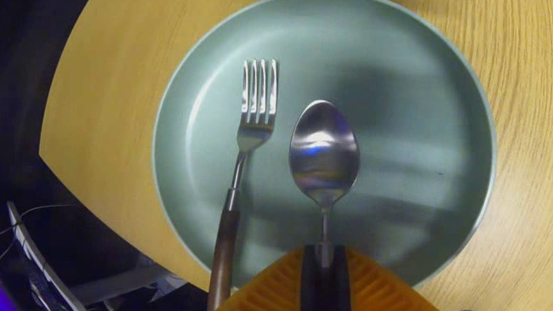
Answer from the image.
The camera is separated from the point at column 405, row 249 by 5.7 inches.
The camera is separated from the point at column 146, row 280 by 39.4 inches.
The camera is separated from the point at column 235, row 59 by 7.2 inches.
